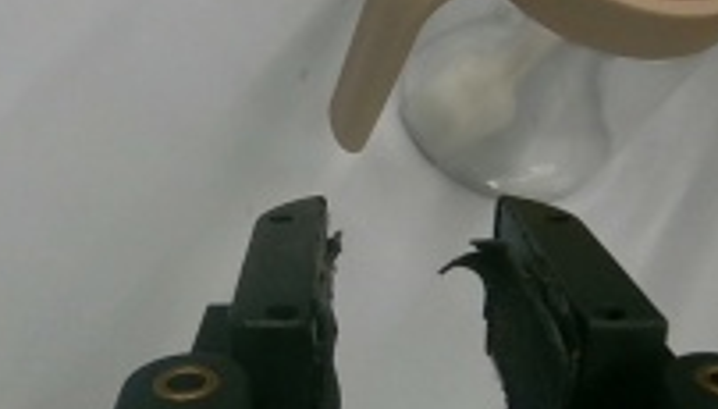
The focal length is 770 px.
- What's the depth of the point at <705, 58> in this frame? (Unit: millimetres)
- The point at <705, 58> has a depth from the camera of 303 millimeters.
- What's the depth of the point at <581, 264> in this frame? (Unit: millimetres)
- The point at <581, 264> has a depth from the camera of 90 millimeters.
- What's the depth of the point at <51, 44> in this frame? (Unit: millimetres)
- The point at <51, 44> has a depth from the camera of 247 millimeters.
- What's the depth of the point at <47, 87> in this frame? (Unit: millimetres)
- The point at <47, 87> has a depth from the camera of 239 millimeters.
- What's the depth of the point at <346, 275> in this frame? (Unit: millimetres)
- The point at <346, 275> has a depth from the camera of 229 millimeters.
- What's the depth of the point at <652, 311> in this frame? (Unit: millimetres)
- The point at <652, 311> has a depth from the camera of 79 millimeters.
